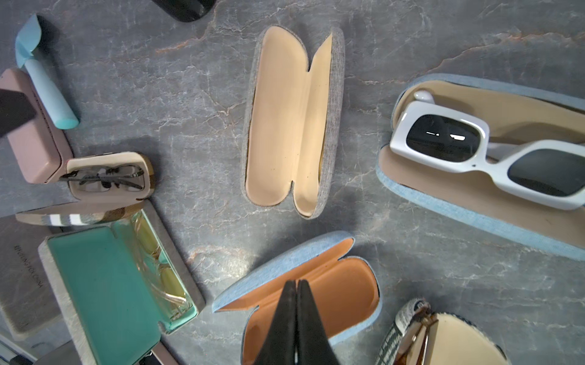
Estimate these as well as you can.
1. How wide is the grey case at [291, 120], for grasping purposes? I need it in m. No need to be exact. Number only.
0.08
2. The grey case at [291, 120] is how far from the orange-lined case at [332, 284]? I need it in m. No need to be exact. Number only.
0.16
3. Depth to the orange-lined case at [332, 284], please. I need it in m. No need to be exact. Number only.
0.21
